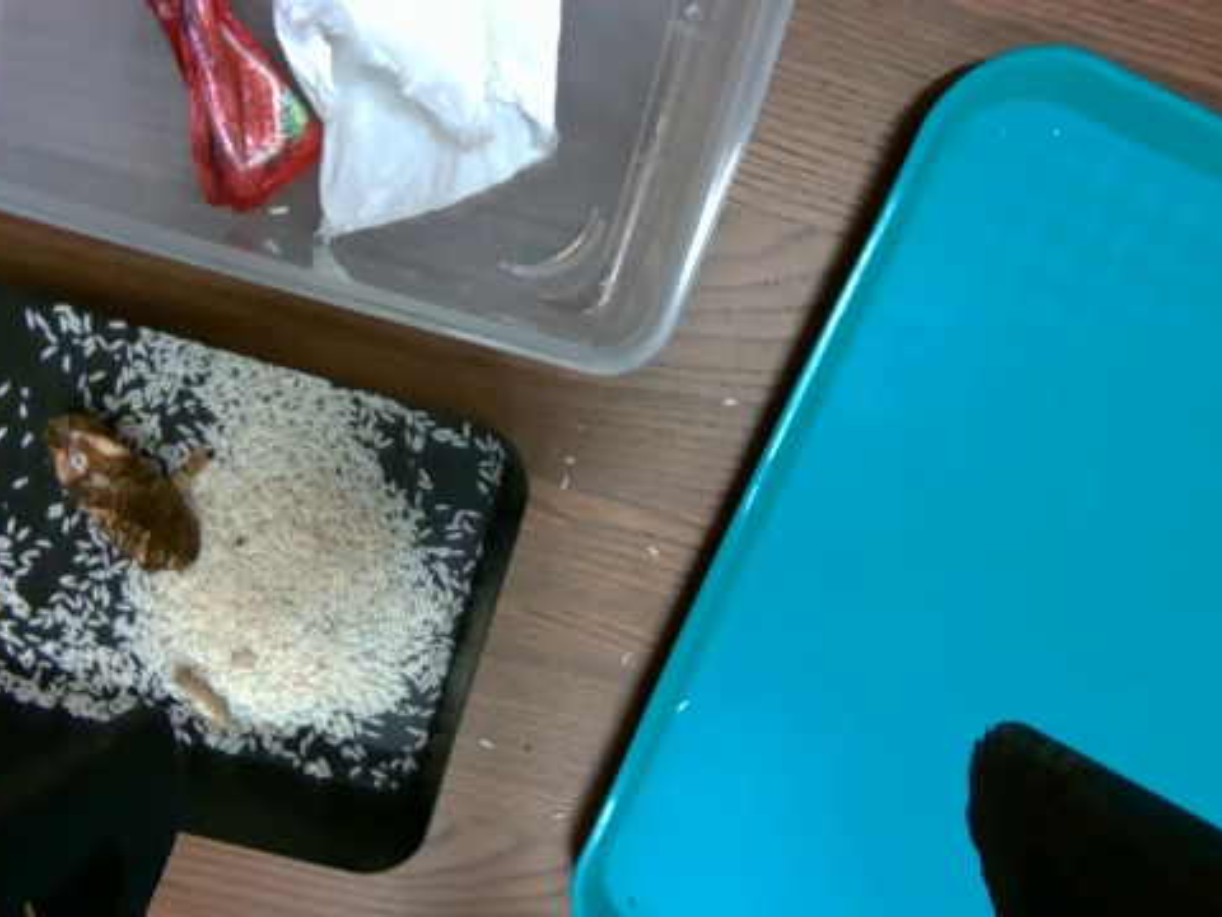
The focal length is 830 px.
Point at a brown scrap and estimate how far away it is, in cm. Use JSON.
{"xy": [133, 500], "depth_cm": 30.5}
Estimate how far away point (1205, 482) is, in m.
0.34
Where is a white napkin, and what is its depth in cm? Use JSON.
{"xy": [421, 72], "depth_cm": 26.4}
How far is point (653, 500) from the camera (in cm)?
33.6
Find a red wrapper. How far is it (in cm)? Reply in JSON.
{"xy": [258, 131], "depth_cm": 27.7}
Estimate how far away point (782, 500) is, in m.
0.34
